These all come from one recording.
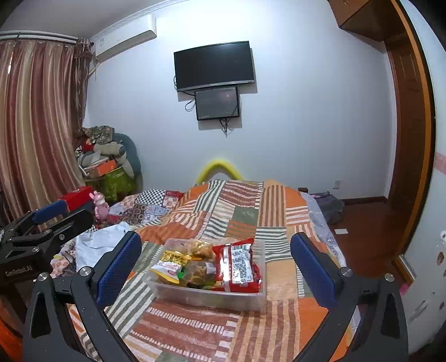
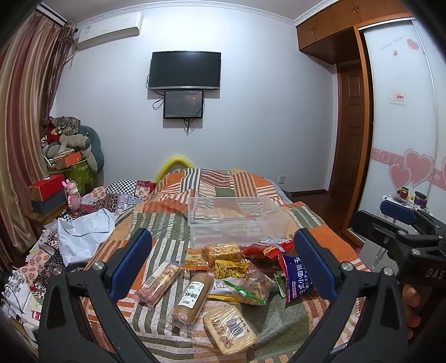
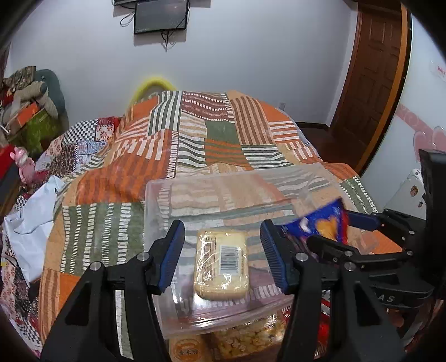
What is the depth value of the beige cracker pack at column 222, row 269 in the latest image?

About 153 mm.

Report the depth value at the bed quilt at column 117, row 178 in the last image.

About 249 mm.

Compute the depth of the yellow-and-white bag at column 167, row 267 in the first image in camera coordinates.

About 313 mm.

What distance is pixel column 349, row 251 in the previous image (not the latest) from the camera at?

About 339 mm.

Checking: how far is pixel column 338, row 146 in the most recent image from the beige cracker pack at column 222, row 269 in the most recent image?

About 2275 mm.

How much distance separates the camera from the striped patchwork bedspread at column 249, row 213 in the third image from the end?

About 764 mm.

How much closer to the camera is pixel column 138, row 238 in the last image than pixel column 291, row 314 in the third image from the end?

54 mm.

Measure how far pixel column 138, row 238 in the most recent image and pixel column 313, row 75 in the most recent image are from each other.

About 2064 mm.

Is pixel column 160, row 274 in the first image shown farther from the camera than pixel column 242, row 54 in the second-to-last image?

No.

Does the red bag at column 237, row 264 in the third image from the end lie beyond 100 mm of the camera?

Yes.

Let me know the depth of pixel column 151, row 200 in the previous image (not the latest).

About 776 mm.

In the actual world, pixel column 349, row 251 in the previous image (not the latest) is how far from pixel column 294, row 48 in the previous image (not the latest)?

About 2363 mm.

